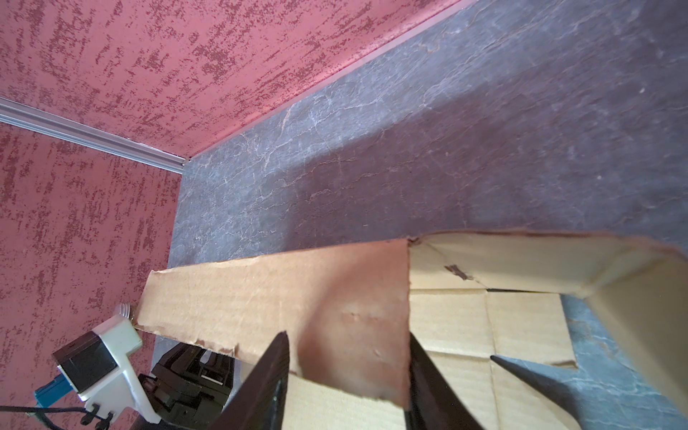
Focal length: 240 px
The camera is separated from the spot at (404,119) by 28.2 cm.
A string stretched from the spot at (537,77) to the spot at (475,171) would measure 8.8 cm.
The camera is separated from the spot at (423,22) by 29.2 cm.
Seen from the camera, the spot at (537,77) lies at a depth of 20.9 cm.
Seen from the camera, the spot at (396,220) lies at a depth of 26.4 cm.
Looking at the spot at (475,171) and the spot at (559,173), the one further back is the spot at (475,171).
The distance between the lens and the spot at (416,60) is 28.6 cm.
